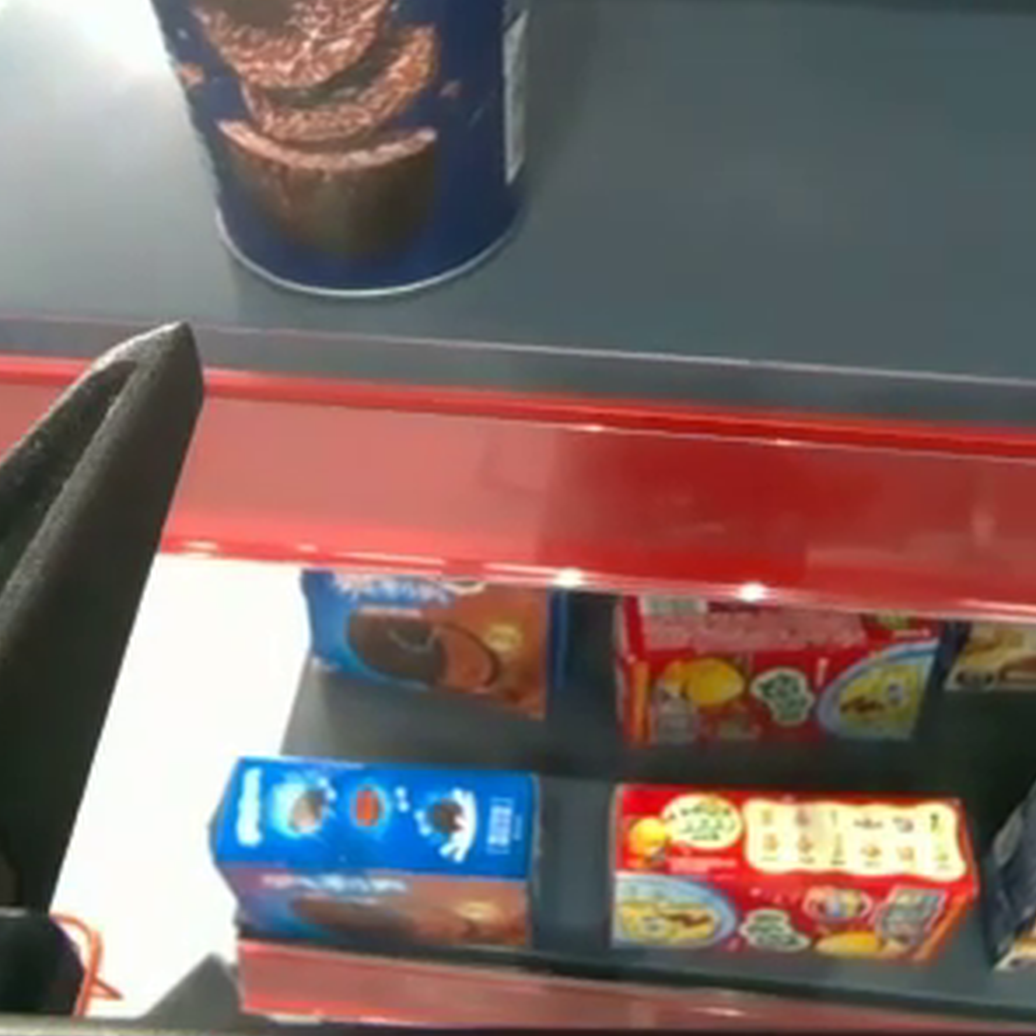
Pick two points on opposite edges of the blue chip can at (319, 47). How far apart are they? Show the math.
Real size ≈ 6.2 cm
Edge pixels: (166, 47), (523, 47)
Apparent size = 523 - 166 = 357 px
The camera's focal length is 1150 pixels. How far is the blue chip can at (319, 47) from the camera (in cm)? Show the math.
Depth = focal length × real size / apparent size = 1150 × 6.2 / 357 = 20.0 cm
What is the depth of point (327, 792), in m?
0.483
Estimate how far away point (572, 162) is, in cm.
24.9
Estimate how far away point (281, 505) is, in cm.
22.6
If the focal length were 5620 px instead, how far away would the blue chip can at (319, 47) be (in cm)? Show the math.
Depth = focal length × real size / apparent size = 5620 × 6.2 / 357 = 97.6 cm
